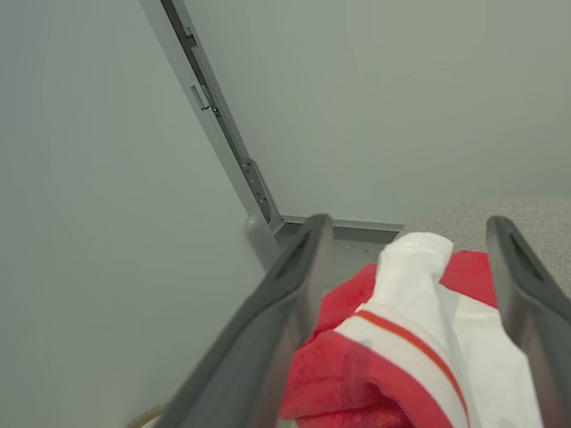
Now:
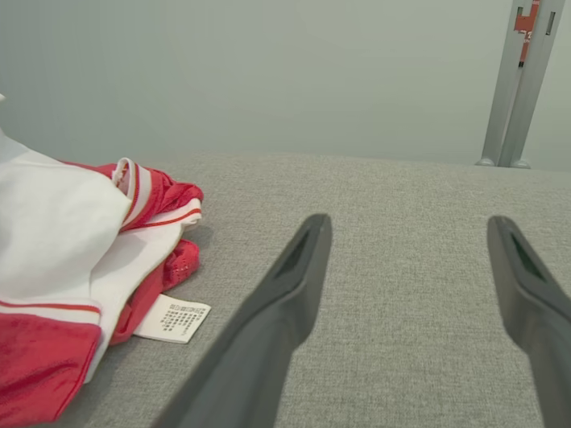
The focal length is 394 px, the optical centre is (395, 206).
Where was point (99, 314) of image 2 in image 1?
out of view
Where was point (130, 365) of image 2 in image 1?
out of view
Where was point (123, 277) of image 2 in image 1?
out of view
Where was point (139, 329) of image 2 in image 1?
out of view
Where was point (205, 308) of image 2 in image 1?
out of view
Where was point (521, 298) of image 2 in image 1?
on the gripper
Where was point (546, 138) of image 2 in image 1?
out of view
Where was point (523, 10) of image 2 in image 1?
out of view
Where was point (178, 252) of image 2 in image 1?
out of view
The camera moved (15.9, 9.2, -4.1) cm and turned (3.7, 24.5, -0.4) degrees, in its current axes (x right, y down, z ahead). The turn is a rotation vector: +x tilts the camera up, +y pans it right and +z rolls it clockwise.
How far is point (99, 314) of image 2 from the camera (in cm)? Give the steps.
Match in image 1: out of view, so can't triangulate
Depth ≈ 19.2 cm
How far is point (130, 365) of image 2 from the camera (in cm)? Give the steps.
Match in image 1: out of view, so can't triangulate
Depth ≈ 19.4 cm
